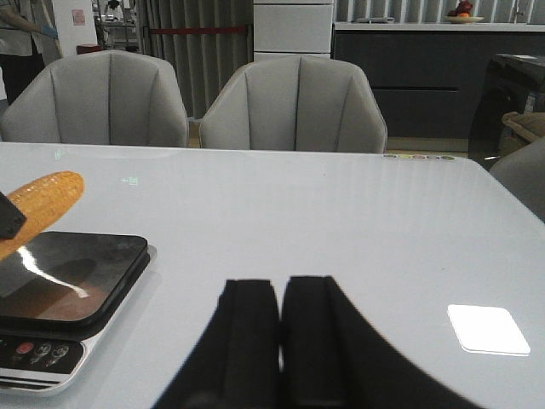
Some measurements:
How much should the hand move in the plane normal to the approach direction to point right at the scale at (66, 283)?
190mm left, 140mm down
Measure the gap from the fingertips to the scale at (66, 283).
331mm
